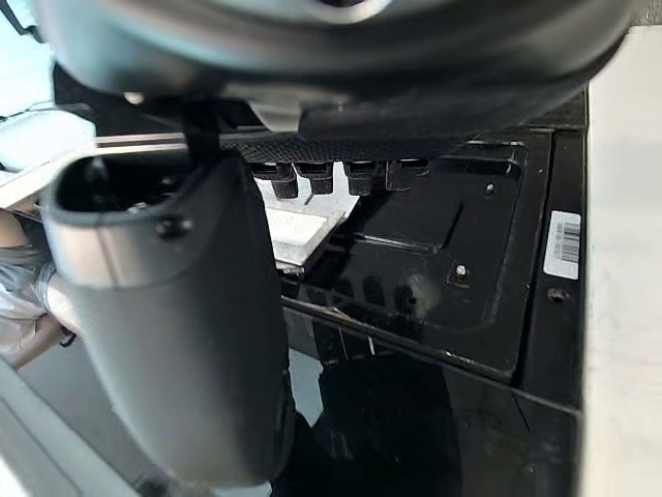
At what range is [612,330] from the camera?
0.410ft

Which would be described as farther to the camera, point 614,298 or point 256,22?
point 614,298

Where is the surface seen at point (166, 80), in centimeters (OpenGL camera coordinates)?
(-2.6, 2.7, -4.9)

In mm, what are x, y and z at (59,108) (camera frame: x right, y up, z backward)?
(-51, 27, -58)

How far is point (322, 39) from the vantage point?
1.69 inches

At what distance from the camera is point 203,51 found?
45mm

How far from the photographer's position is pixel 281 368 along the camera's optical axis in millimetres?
72

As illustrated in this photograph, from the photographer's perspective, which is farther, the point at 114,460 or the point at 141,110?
the point at 114,460

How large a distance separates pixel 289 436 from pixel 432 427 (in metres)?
0.061

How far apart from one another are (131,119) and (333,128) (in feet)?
0.113

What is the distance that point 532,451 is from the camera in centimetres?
10.0

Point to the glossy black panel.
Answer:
(434,259)

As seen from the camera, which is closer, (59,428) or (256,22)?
(256,22)

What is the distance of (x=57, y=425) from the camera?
0.588ft

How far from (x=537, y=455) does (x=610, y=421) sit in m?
0.029

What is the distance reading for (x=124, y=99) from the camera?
0.051 metres

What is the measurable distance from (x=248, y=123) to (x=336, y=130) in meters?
0.020

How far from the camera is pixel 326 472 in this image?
0.112 m
